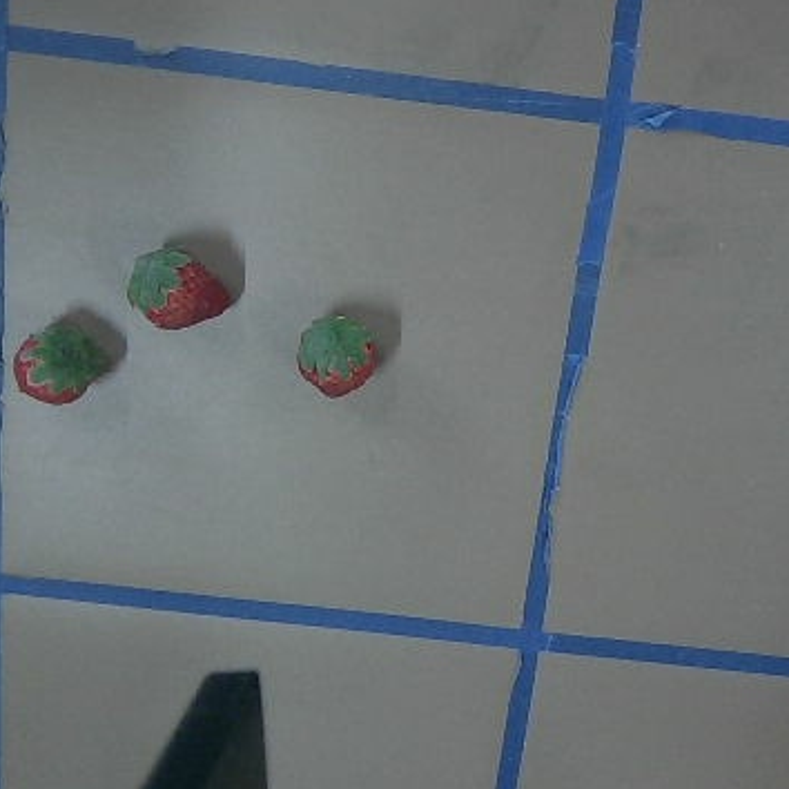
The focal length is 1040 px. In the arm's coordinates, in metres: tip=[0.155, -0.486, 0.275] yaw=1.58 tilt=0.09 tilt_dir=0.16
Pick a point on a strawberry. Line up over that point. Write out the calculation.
Strawberry: at (174, 290)
Spot straight below the gripper: (519, 329)
Error right in the picture ≈ -0.132 m
Error up in the picture ≈ 0.025 m
Picture right, in the arm's axes = (cos(yaw), sin(yaw)) = (cos(1.58), sin(1.58)) = (-0.009, 1.000)
Picture up, in the arm's axes = (-sin(yaw), cos(yaw)) = (-1.000, -0.009)
Move = error right × picture right + error up × picture up = -0.132 × (-0.009, 1.000) + 0.025 × (-1.000, -0.009) = (-0.024, -0.132) m
Target = tip + move = (0.155, -0.486) + (-0.024, -0.132) = (0.131, -0.618) m
Distance to move = √((-0.024)² + (-0.132)²) = 0.134 m
Lined up to begin with (within 0.02 m)? 0.134 ≥ 0.02, so no
